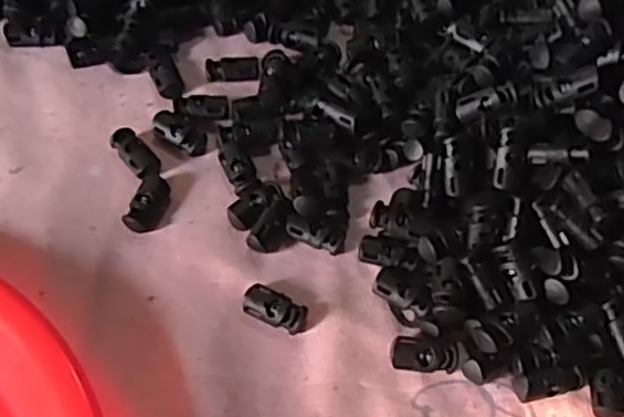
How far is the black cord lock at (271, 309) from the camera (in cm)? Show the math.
Endpoints: (244, 293), (308, 325)
Real span ≈ 3.1 cm
Apparent span = √((308 - 244)² + (325 - 293)²) = 72 px
Focal length ≈ 680 px
Depth = focal length · real span / apparent span = 680 · 3.1 / 72 = 29.3 cm
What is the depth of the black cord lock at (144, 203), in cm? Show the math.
Endpoints: (162, 175), (134, 233)
Real span ≈ 3.0 cm
Apparent span = √((162 - 134)² + (233 - 175)²) = 64 px
Depth = focal length · real span / apparent span = 680 · 3.0 / 64 = 31.9 cm
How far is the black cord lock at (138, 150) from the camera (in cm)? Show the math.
Endpoints: (119, 128), (158, 175)
Real span ≈ 3.0 cm
Apparent span = √((158 - 119)² + (175 - 128)²) = 61 px
Depth = focal length · real span / apparent span = 680 · 3.0 / 61 = 33.4 cm
